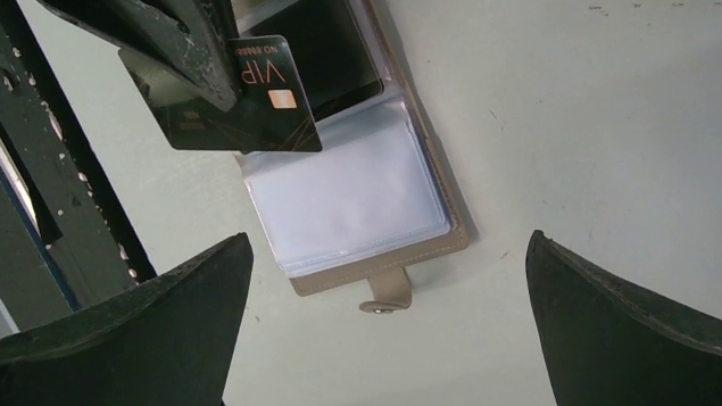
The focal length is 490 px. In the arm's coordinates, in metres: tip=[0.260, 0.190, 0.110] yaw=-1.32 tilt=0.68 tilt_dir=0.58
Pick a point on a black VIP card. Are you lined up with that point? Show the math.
Black VIP card: at (268, 122)
Going straight down, the gripper lands at: (434, 178)
Error right in the image ~ -0.065 m
Error up in the image ~ 0.030 m
Image right, in the arm's axes = (cos(yaw), sin(yaw)) = (cos(-1.32), sin(-1.32)) = (0.248, -0.969)
Image up, in the arm's axes = (-sin(yaw), cos(yaw)) = (0.969, 0.248)
Move = error right * image right + error up * image up = -0.065 * (0.248, -0.969) + 0.030 * (0.969, 0.248) = (0.013, 0.070) m
Target = tip + move = (0.260, 0.190) + (0.013, 0.070) = (0.273, 0.260) m
Length of the move = sqrt(0.013**2 + 0.070**2) = 0.071 m
Lined up (within 0.02 m)? 0.071 >= 0.02, so no
